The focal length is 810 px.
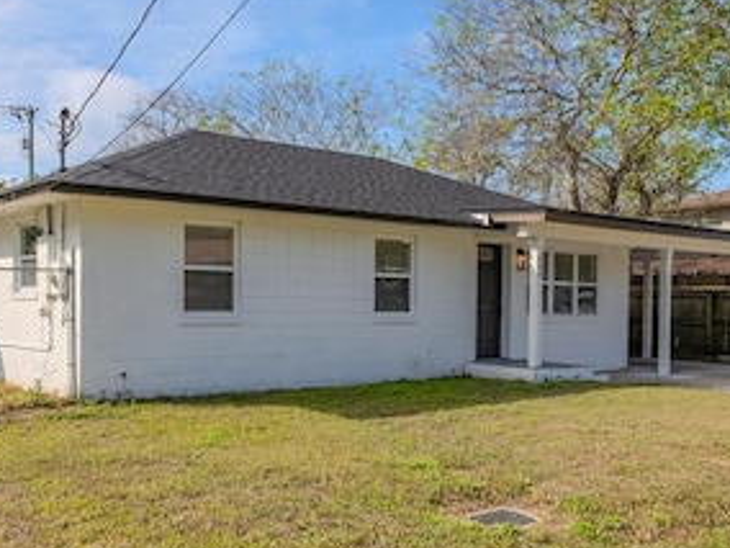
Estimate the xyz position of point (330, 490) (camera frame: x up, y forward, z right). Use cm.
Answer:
(-153, 567, -26)

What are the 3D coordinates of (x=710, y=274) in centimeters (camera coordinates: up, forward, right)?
(-4, 2418, 976)

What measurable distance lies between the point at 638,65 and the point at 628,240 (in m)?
10.3

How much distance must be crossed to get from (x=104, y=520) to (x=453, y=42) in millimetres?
21260

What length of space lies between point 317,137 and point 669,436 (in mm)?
24064

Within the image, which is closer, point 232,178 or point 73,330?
point 73,330

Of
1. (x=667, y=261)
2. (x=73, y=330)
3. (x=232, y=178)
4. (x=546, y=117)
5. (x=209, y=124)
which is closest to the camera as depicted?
(x=73, y=330)

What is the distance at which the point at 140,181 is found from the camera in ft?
32.2

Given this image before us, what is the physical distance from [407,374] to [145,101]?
24.4 metres

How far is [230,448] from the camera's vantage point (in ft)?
23.2

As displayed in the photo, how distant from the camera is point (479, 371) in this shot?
13402mm

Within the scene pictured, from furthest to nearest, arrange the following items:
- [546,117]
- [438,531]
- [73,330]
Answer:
[546,117], [73,330], [438,531]

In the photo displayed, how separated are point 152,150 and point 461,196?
615cm

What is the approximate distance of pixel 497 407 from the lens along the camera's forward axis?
32.9 ft

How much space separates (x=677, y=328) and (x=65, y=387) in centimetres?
1703

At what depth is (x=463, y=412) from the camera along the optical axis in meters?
9.53

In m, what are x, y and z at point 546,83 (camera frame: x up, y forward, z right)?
(5.33, 23.65, 5.00)

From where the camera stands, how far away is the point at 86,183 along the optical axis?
8.96m

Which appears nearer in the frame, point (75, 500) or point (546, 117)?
point (75, 500)

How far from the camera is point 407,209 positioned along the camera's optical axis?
12.9m

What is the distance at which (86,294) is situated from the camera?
9517 mm

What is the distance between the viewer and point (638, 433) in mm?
8414

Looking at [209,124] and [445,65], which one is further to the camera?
[209,124]
